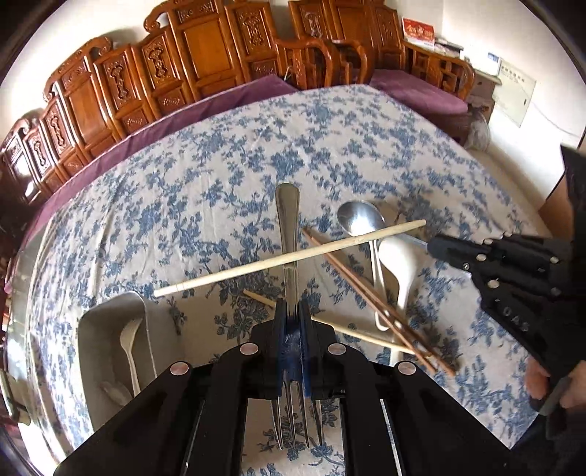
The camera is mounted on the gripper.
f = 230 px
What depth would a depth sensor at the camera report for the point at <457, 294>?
About 19.5 cm.
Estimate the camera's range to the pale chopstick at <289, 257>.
It's 13.7 cm away.
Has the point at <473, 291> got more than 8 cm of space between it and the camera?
Yes.
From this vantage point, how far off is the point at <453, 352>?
16.5 cm from the camera.
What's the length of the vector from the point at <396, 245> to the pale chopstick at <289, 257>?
Around 12.8 cm, point to point.
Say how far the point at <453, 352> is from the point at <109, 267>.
Around 45.8 cm, point to point.
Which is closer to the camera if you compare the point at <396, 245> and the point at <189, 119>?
The point at <396, 245>.
